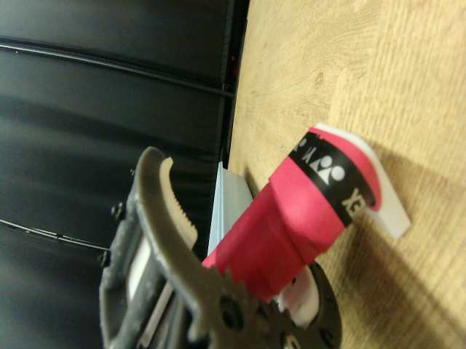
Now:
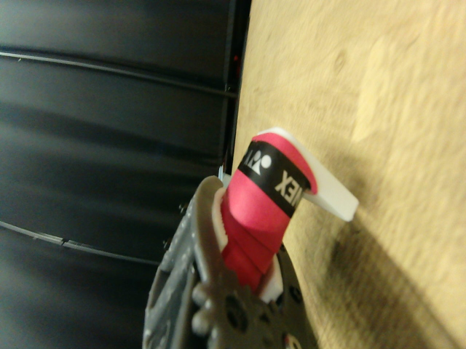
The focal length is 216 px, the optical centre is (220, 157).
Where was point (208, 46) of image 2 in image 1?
[206, 47]
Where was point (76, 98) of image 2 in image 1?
[74, 92]
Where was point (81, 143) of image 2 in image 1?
[78, 137]
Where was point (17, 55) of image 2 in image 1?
[14, 47]
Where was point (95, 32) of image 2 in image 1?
[94, 28]
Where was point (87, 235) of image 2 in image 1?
[82, 227]
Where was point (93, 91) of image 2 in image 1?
[91, 86]
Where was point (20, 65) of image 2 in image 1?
[18, 57]
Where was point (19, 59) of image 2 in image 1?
[16, 51]
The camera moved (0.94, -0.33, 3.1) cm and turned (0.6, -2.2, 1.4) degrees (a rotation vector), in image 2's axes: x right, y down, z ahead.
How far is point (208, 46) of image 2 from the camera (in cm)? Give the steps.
Match in image 1: (206, 47)
Lens distortion: small
With the camera's turn undone = (206, 47) rotated by (-0.6, 2.2, -1.4) degrees = (212, 50)
Shift in x = 212 − 208 = 4 px, too small to triangulate
Depth by eye ≈ 68.8 cm
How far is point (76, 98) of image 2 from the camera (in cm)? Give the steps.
Match in image 1: (74, 92)
Lens distortion: small
With the camera's turn undone = (74, 92) rotated by (-0.6, 2.2, -1.4) degrees = (85, 99)
Shift in x = 85 − 76 = 9 px, too small to triangulate
Depth by eye ≈ 69.4 cm
